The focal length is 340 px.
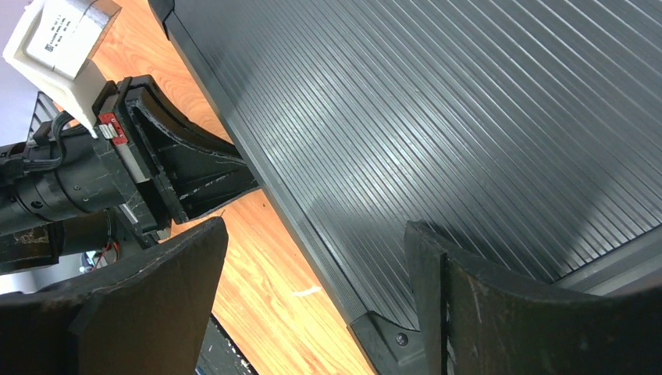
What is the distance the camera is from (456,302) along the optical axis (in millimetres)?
87

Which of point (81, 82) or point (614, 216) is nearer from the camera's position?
point (614, 216)

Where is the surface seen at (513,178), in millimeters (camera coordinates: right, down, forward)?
(72, -3, 129)

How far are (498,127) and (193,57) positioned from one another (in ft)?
0.620

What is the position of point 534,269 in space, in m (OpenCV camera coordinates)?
(0.077, 0.031, 0.124)

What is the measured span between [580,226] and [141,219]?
240mm

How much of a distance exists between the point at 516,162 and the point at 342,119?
3.17 inches

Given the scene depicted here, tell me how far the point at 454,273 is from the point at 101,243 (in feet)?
1.592

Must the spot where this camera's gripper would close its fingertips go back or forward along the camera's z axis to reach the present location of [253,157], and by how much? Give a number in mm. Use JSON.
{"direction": "forward", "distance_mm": 49}

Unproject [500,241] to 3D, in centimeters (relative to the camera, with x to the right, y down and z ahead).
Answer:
(6.8, 2.2, 13.1)

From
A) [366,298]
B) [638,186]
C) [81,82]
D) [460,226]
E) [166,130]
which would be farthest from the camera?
[166,130]

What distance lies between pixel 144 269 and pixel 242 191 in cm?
18.5

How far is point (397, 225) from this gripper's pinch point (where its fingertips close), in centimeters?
3.8

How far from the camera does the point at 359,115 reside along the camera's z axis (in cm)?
16.3

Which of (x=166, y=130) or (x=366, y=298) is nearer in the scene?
(x=366, y=298)

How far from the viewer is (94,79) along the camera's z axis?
201 mm

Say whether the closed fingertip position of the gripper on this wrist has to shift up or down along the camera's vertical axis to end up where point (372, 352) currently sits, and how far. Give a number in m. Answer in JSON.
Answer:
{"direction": "down", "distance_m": 0.060}

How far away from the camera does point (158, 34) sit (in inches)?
16.00

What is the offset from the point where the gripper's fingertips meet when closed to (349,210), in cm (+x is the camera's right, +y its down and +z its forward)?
(1.7, -0.6, 1.7)

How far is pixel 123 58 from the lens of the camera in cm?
44.6

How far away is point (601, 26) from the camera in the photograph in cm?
11.5

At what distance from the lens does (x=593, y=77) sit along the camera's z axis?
0.115 metres

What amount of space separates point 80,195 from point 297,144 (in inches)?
5.83

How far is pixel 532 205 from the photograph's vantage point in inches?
4.93

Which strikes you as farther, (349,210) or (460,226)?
(349,210)

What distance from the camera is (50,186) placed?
0.206 m

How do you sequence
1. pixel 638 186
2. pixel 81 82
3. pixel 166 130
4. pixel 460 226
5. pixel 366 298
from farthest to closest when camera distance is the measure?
1. pixel 166 130
2. pixel 81 82
3. pixel 366 298
4. pixel 460 226
5. pixel 638 186
